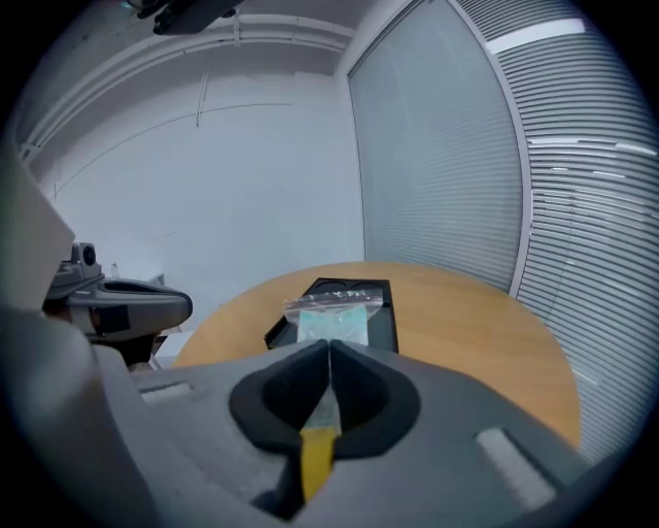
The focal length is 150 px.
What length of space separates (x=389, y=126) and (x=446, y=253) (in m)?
0.88

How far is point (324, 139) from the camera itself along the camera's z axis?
120.8 centimetres

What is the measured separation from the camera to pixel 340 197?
135.2 cm

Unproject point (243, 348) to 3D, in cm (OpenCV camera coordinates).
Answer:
(-19.6, 19.0, 30.0)

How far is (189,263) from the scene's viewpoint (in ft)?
3.50

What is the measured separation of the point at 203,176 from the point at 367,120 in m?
1.41

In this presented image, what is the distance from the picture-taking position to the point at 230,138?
0.97 m

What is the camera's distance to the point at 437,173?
0.62 meters

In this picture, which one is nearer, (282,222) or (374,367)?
(374,367)

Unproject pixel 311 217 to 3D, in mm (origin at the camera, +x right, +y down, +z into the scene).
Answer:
(-165, -411, 1329)

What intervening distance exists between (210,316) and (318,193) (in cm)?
122.1

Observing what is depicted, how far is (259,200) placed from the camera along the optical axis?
117.8 centimetres

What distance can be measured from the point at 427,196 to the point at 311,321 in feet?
2.92

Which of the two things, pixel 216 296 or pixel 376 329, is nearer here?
pixel 376 329

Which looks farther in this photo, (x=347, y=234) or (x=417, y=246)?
(x=347, y=234)

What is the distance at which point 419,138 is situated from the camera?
0.64m

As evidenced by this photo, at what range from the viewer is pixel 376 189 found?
3.559ft

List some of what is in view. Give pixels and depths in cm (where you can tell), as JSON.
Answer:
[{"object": "small package", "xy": [333, 318], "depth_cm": 11.8}, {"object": "black container", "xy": [383, 318], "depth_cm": 27.4}, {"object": "round wooden table", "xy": [473, 331]}]
